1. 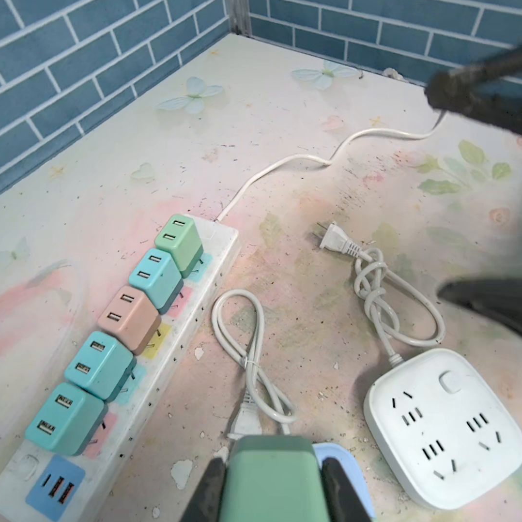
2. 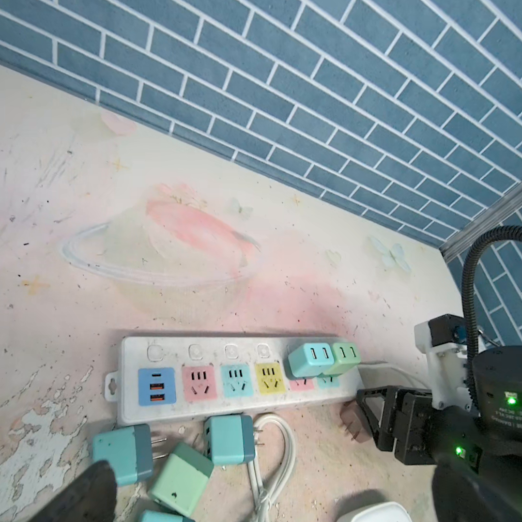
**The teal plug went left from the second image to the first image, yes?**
yes

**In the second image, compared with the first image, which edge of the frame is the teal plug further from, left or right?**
left

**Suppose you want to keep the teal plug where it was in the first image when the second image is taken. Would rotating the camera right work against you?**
no

